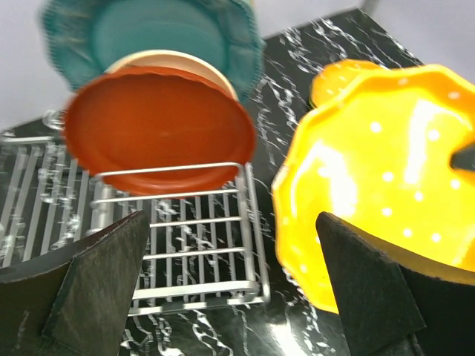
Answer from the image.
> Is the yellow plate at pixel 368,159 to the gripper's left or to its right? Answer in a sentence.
Horizontally, the yellow plate at pixel 368,159 is offset from the gripper to the right.
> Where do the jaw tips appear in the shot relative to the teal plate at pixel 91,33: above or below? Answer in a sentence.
The jaw tips appear below the teal plate at pixel 91,33 in the shot.
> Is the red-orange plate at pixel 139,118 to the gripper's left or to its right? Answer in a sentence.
Horizontally, the red-orange plate at pixel 139,118 is offset from the gripper to the left.
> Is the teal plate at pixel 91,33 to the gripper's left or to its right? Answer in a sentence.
Horizontally, the teal plate at pixel 91,33 is offset from the gripper to the left.
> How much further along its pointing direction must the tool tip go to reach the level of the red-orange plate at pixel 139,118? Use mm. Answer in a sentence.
Along the gripper's pointing direction, the red-orange plate at pixel 139,118 lies ahead of the fingertips by 134 mm.
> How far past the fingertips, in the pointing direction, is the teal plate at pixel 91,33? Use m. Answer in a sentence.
In the pointing direction, the distance still to close between the jaws and the teal plate at pixel 91,33 is 0.198 m.
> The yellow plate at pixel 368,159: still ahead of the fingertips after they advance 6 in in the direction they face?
No
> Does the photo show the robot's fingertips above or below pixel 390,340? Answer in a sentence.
The robot's fingertips appear above pixel 390,340 in the photo.
